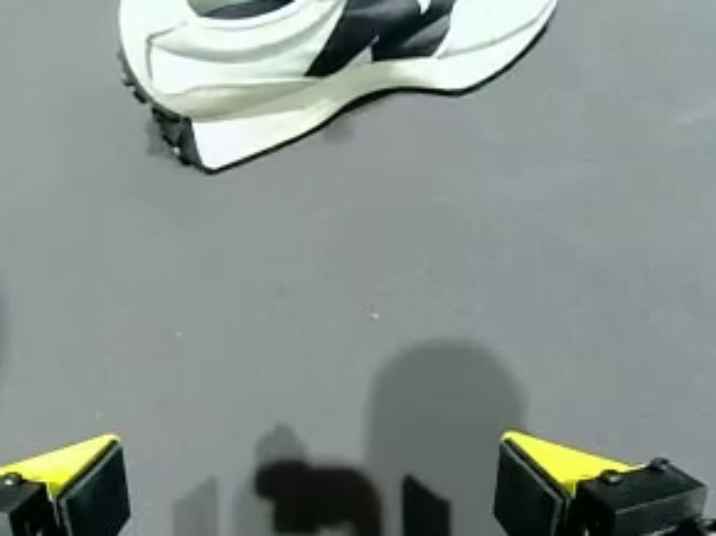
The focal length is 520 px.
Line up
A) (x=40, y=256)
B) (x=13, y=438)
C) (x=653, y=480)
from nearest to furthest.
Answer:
(x=653, y=480) → (x=13, y=438) → (x=40, y=256)

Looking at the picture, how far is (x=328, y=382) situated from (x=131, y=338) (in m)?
0.10

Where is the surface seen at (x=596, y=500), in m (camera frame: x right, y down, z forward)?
(0.043, 0.041, 0.079)

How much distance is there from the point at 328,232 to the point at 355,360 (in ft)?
0.23

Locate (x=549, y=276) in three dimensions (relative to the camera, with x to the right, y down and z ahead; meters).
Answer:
(0.101, 0.005, 0.260)

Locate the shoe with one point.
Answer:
[338, 15]

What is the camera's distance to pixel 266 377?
9.57 inches

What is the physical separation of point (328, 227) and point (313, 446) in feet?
0.36

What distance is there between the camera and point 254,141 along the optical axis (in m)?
0.28

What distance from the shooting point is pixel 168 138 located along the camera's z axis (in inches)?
11.19

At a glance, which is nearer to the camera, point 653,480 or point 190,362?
point 653,480

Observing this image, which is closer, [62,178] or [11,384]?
[11,384]

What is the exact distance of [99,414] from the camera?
235mm

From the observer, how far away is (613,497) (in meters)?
0.08

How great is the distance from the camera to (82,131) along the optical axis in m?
0.30

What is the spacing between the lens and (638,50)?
32.1cm

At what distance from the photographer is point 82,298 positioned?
257mm

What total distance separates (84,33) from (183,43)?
19.5cm
